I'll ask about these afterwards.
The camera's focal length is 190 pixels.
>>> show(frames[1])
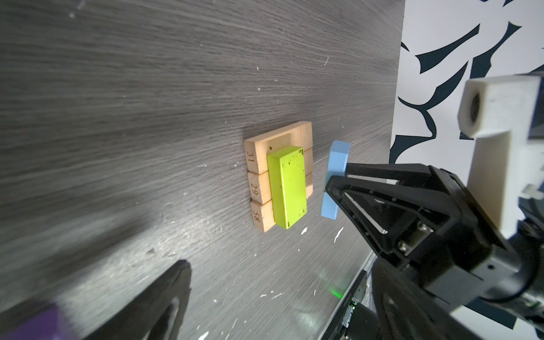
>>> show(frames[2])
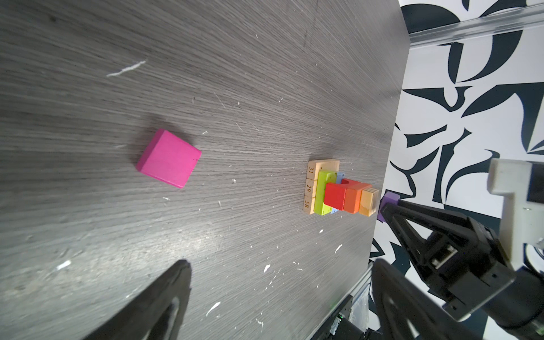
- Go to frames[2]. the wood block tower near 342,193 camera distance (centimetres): 25
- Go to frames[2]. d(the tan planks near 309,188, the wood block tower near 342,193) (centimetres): 5
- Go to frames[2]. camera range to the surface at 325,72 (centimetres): 28
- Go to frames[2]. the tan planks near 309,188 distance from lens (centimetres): 28
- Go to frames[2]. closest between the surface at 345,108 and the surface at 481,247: surface at 481,247
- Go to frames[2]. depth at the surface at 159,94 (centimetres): 13
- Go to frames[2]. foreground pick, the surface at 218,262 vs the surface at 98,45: surface at 98,45
